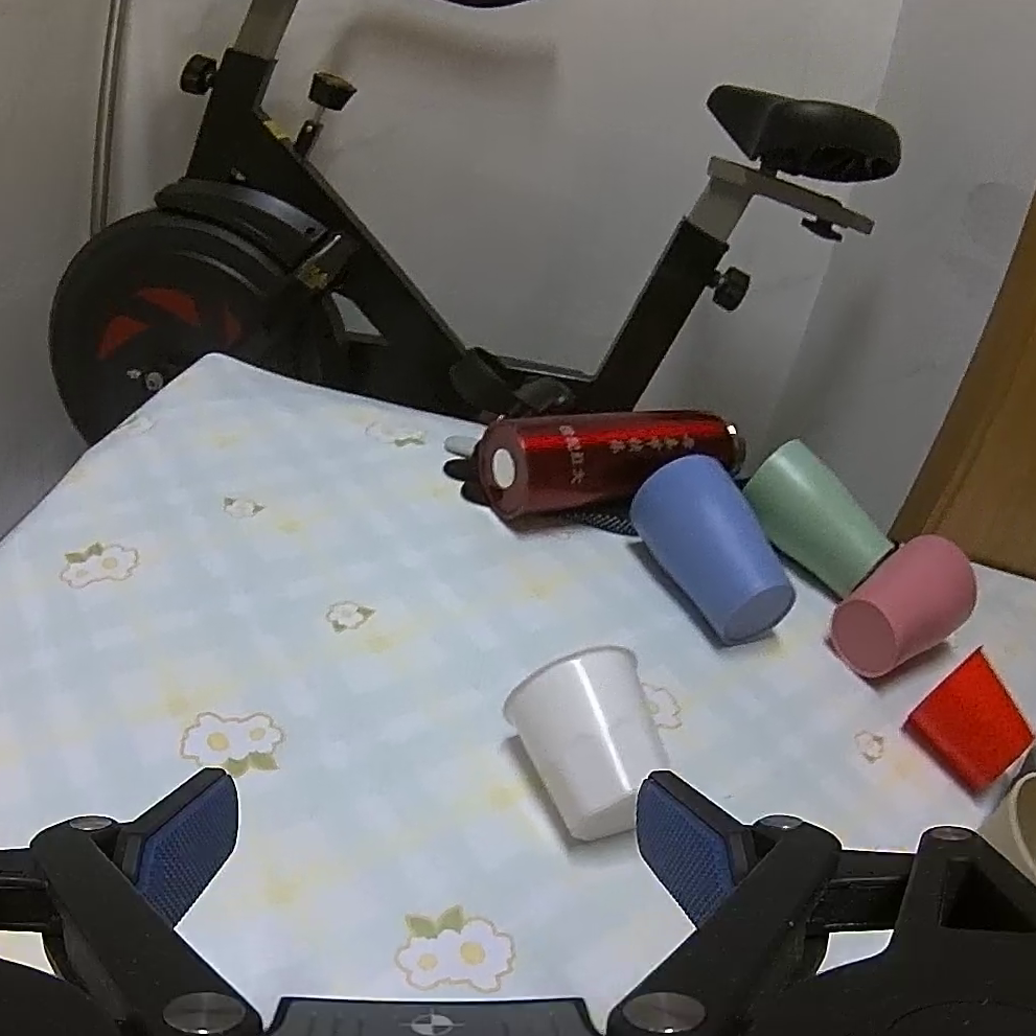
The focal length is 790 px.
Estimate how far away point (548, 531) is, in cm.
48.9
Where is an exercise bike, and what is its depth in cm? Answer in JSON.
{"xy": [242, 256], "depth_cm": 84.2}
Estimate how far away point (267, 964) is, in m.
0.257
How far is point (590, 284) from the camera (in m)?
1.048
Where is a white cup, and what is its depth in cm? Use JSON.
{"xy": [579, 714], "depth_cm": 31.0}
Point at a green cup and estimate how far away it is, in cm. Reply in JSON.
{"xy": [811, 516], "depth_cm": 46.8}
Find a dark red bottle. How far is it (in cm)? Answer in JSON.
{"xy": [544, 464], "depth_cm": 45.7}
